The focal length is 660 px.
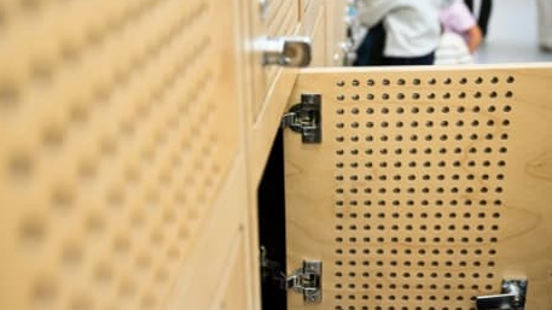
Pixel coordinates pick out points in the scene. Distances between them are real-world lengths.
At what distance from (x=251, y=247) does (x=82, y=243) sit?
408mm

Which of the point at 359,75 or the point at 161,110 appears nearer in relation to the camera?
the point at 161,110

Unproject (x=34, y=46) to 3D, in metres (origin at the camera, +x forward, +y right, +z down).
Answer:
(0.25, -0.09, -0.04)

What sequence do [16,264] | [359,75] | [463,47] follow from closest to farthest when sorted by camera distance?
[16,264]
[359,75]
[463,47]

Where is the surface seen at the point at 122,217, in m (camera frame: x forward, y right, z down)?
(0.35, -0.08, 0.03)

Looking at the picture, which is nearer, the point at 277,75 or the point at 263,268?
the point at 277,75

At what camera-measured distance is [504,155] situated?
1.13 m

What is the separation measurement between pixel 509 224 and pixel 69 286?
3.37ft

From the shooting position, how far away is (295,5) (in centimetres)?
103

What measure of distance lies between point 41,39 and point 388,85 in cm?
88

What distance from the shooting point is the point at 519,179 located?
1.14 m

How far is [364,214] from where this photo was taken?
118 cm

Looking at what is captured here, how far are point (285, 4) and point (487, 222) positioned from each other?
22.1 inches

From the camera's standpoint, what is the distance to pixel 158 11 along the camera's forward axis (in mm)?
394

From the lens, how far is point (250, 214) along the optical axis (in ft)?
2.26

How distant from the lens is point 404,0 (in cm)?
312

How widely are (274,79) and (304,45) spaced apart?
72mm

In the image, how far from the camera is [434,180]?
3.81 ft

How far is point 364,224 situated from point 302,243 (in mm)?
116

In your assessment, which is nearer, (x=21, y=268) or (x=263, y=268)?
(x=21, y=268)

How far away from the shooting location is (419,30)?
316 cm

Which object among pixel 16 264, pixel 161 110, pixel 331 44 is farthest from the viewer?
pixel 331 44

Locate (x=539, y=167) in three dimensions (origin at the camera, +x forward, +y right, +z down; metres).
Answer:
(1.13, 0.45, 0.02)
